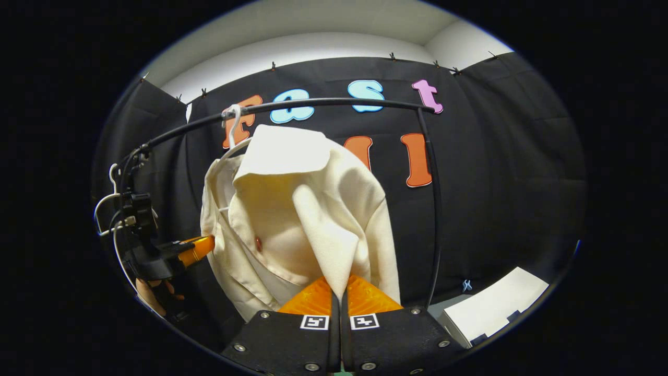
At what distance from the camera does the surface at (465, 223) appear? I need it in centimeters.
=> 87.4 cm
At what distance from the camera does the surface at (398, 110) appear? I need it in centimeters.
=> 78.3 cm
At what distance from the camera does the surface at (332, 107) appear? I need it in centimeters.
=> 78.0 cm
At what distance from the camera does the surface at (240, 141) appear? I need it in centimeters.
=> 79.3 cm
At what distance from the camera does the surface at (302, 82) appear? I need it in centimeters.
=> 78.1 cm
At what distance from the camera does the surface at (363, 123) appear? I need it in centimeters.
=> 78.4 cm
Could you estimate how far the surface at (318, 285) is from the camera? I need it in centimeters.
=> 11.4 cm
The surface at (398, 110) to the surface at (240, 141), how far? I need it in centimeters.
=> 90.5 cm
